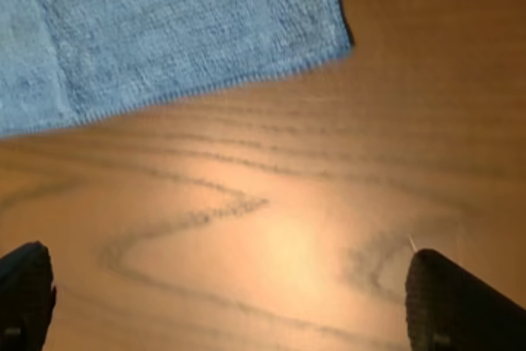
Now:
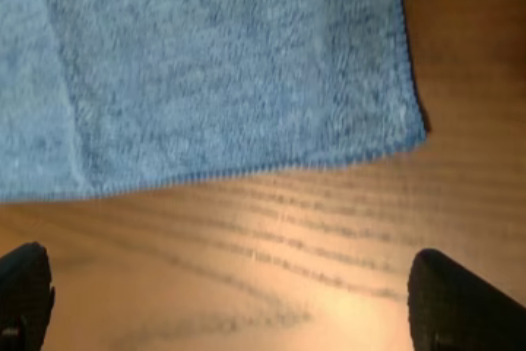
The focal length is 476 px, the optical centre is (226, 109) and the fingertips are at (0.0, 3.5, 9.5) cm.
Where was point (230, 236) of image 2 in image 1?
[199, 145]
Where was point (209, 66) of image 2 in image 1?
[176, 2]
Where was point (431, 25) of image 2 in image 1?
out of view
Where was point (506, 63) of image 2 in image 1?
out of view
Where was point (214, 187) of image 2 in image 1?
[182, 106]
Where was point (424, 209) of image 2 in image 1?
[351, 106]
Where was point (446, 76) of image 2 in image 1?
[364, 0]
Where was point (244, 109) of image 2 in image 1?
[207, 36]
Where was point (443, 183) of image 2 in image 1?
[364, 83]
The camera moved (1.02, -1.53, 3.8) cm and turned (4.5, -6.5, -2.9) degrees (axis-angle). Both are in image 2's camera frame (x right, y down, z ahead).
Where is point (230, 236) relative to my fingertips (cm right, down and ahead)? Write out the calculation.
Same point in image 1: (199, 145)
Lens distortion: small
With the camera's turn undone = (199, 145) rotated by (-4.5, 6.5, 2.9) degrees = (250, 183)
Shift in y = 183 - 236 = -53 px
Pixels from centre = 183 - 109 = 74 px
Depth = (focal length · move down - pixels from centre · move ahead) / shift = (476 · (-1.53) - 74 · 3.8) / (-53) = (-728.28 - 281.2) / (-53) = -1009.48 / (-53) = 19.0 cm
Right of the camera = (x - centre x) · depth / focal length = (230 - 226) · 19.0 / 476 = 0.2 cm
Down from the camera = (y - centre y) · depth / focal length = (236 - 109) · 19.0 / 476 = 5.1 cm
From the fingertips = (right, down, depth) - fingertips = (0.2, 5.1, 19.0) - (0.0, 3.5, 9.5) = (0.2, 1.6, 9.5) cm
If I closed now, would that point be between the fingertips? no
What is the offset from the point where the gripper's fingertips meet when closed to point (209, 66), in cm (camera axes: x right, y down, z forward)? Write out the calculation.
Same point in image 1: (176, 2)
Lens distortion: small
With the camera's turn undone = (176, 2) rotated by (-4.5, 6.5, 2.9) degrees = (235, 40)
Shift in x = 235 - 209 = 26 px
Pixels from centre = 235 - 226 = 9 px
Depth = (focal length · move right - pixels from centre · move ahead) / shift = (476 · 1.02 - 9 · 3.8) / 26 = (485.52 - 34.2) / 26 = 451.32 / 26 = 17.4 cm
Right of the camera = (x - centre x) · depth / focal length = (209 - 226) · 17.4 / 476 = -0.6 cm
Down from the camera = (y - centre y) · depth / focal length = (66 - 109) · 17.4 / 476 = -1.6 cm
From the fingertips = (right, down, depth) - fingertips = (-0.6, -1.6, 17.4) - (0.0, 3.5, 9.5) = (-0.6, -5.1, 7.9) cm
If I closed now, would that point be between the fingertips? no
